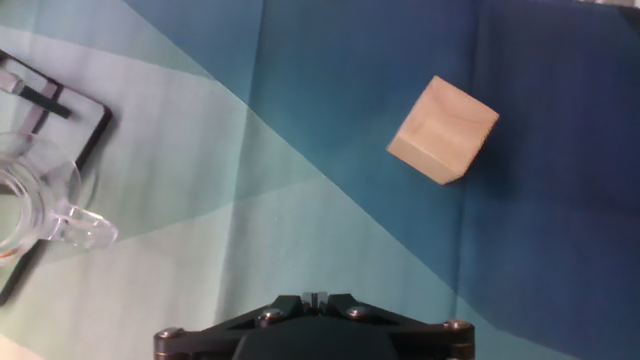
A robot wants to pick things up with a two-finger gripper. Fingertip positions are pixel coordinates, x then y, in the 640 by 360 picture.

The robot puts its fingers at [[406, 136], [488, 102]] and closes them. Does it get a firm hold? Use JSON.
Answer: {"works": false, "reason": "finger_hits_object"}

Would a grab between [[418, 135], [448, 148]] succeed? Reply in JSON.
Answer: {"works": false, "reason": "too_narrow"}

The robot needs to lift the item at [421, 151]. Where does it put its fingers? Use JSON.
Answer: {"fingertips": [[396, 108], [479, 160]]}

